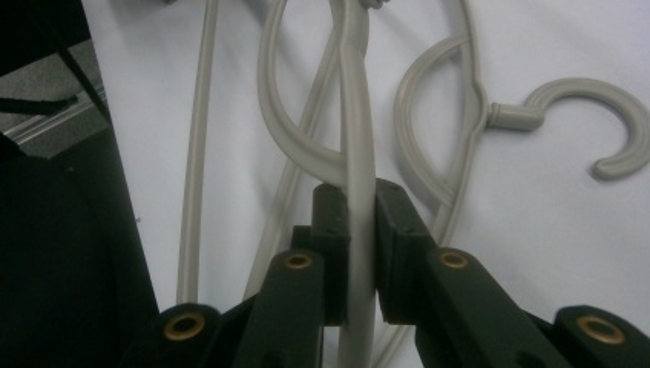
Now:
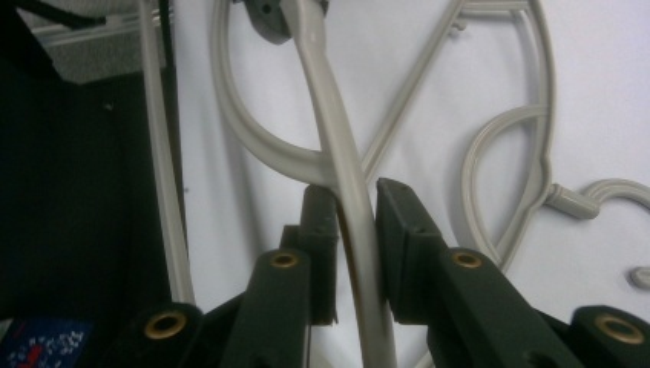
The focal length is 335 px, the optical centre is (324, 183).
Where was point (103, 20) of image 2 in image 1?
[74, 98]
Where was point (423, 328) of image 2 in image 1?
hidden
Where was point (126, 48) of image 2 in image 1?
[101, 117]
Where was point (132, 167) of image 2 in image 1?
[102, 220]
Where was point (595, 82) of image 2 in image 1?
out of view
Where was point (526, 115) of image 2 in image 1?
[450, 46]
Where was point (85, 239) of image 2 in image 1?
[65, 300]
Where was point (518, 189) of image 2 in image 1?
[460, 120]
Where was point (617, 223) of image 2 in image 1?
[567, 123]
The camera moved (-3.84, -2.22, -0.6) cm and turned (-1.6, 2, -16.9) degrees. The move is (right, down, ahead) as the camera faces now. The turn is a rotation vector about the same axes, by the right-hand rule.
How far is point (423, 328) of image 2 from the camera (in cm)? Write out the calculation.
In image 1: hidden, so can't triangulate
Depth ≈ 17.3 cm
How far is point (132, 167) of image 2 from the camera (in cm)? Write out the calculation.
In image 1: (102, 220)
Lens distortion: small
Corrected for the turn = (102, 220) rotated by (1.6, -2, 16.9) degrees = (85, 142)
Disparity in x = 85 - 132 = -47 px
Pixels from centre = 85 - 324 = -239 px
Depth = (focal length · move right - pixels from centre · move ahead) / disparity = (335 · (-3.84) - (-239) · (-0.6)) / (-47) = (-1286.4 - 143.4) / (-47) = -1429.8 / (-47) = 30.4 cm
